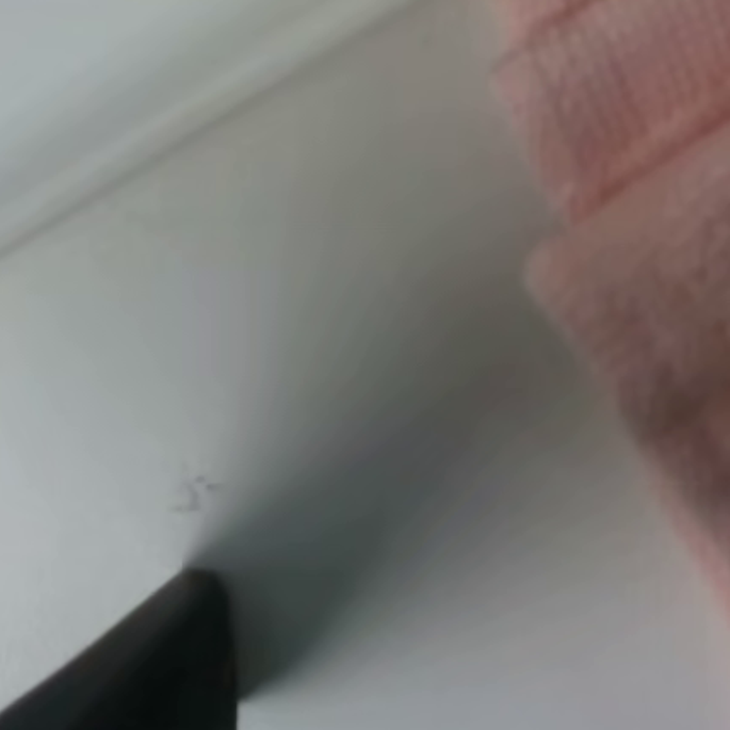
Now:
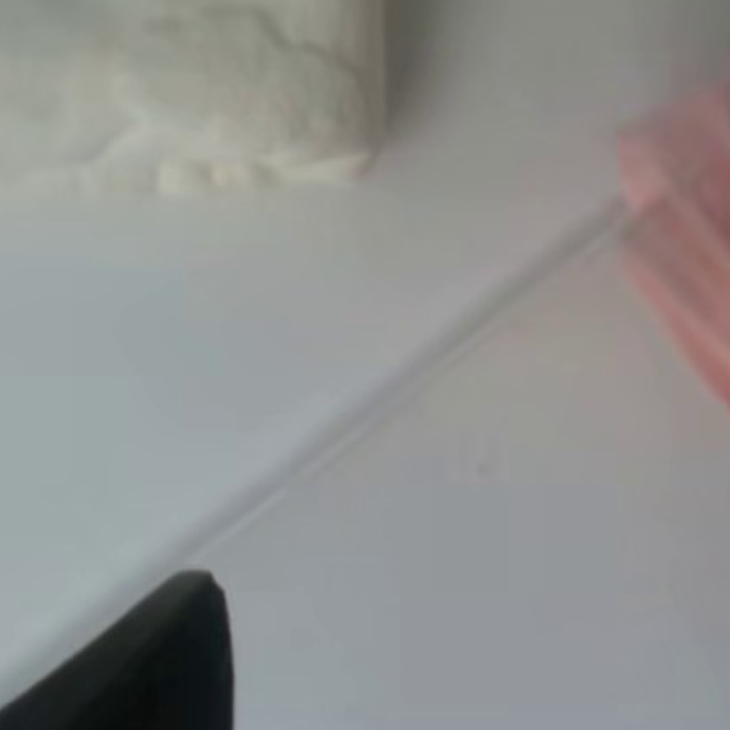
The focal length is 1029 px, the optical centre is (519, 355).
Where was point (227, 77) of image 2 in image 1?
out of view
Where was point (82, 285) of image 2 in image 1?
out of view
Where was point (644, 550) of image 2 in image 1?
[602, 702]
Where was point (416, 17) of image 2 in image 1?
out of view
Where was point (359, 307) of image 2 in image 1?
out of view
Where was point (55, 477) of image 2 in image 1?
out of view
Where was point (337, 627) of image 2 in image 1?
out of view
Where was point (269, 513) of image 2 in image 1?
out of view
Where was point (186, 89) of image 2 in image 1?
out of view
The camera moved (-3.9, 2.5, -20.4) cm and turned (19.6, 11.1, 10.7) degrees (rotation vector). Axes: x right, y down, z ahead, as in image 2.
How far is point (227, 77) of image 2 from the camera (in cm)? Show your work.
Match in image 1: out of view, so can't triangulate
Depth by eye ≈ 19.5 cm
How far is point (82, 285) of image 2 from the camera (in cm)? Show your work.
Match in image 1: out of view, so can't triangulate
Depth by eye ≈ 24.4 cm
